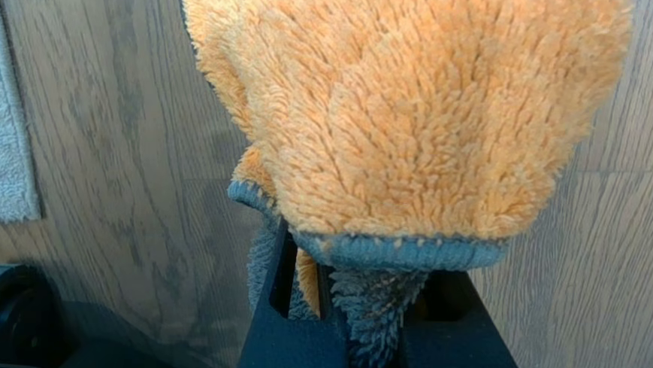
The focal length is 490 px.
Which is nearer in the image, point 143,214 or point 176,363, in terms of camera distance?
point 143,214

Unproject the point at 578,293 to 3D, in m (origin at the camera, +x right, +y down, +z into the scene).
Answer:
(0.271, 0.118, 0.523)

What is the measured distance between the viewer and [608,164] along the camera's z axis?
46.7 centimetres

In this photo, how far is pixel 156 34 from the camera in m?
0.421

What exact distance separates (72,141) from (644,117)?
0.539 meters

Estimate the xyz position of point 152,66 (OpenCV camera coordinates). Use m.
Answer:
(-0.158, -0.106, 0.431)

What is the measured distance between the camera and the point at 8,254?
0.505m

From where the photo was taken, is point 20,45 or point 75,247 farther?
point 75,247

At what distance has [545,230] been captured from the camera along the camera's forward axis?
0.492 meters

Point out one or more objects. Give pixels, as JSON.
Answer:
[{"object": "fluffy orange cloth", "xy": [410, 71]}]

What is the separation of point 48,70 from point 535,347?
58.0 cm

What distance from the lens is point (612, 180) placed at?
473 mm

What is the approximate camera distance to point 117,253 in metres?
0.503

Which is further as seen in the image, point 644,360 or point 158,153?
point 644,360

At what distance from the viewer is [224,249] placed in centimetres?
50.0

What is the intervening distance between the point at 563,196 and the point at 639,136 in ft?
0.282

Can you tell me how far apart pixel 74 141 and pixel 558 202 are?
47.7 cm

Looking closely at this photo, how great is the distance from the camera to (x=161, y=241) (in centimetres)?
49.7
